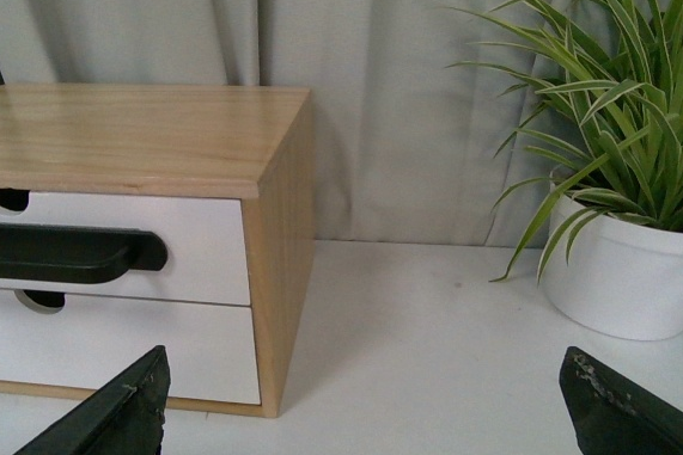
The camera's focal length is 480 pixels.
Q1. Would the hand remain short of the handle near x=41, y=253 following a 30 cm forward move along its axis?
[a] Yes [b] No
A1. [b] No

Q2. State whether the handle near x=41, y=253 appears left or right of the gripper.
[a] left [b] right
A2. [a] left

